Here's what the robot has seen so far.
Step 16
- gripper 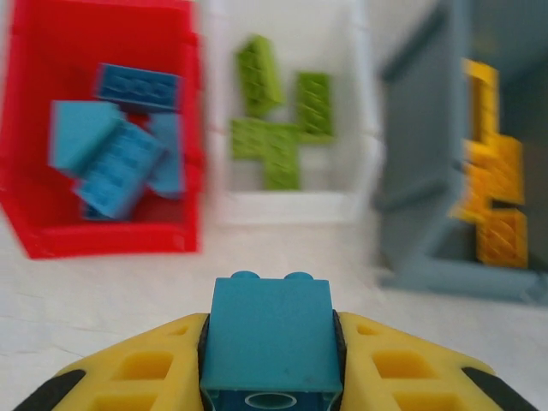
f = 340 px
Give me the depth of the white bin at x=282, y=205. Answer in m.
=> 0.260
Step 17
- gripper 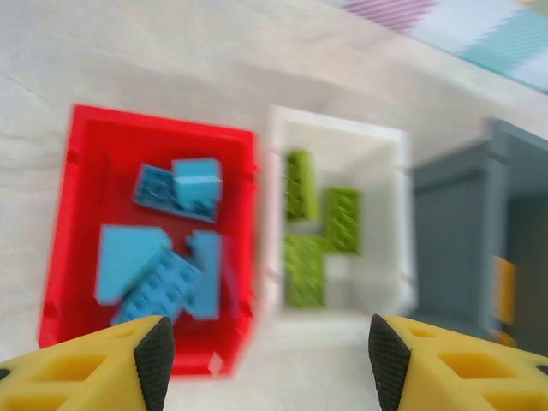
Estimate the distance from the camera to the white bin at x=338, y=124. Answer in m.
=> 0.266
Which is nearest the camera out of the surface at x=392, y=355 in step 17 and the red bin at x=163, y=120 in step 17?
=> surface at x=392, y=355 in step 17
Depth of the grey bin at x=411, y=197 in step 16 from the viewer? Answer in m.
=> 0.254
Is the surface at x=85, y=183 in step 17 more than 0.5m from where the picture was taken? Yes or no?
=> No
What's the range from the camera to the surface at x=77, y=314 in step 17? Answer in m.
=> 0.218
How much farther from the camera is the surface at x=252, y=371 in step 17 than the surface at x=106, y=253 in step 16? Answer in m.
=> 0.049
